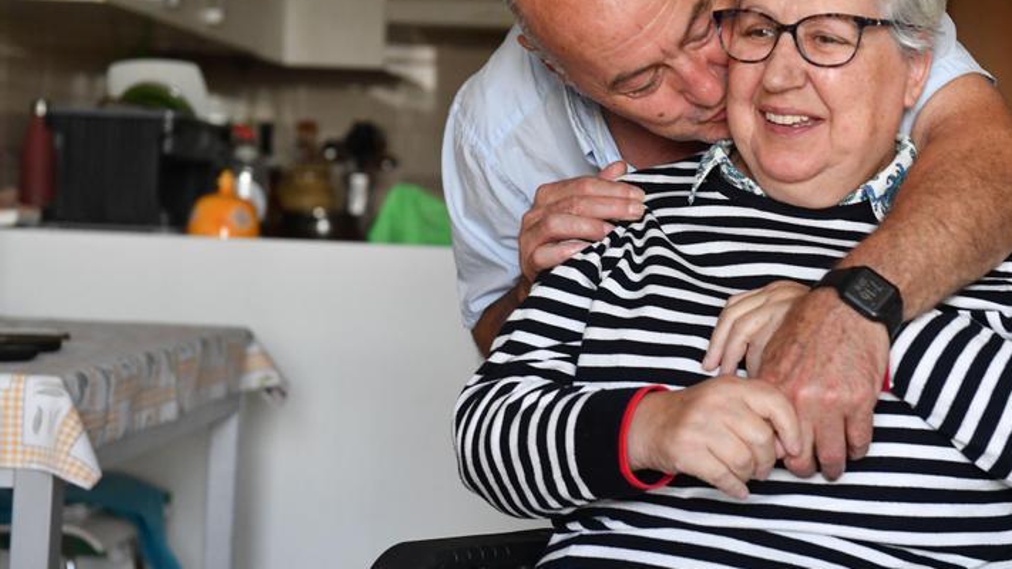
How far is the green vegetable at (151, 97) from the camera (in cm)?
314.3
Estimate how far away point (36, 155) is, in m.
2.861
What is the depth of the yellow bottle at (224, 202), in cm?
277.1
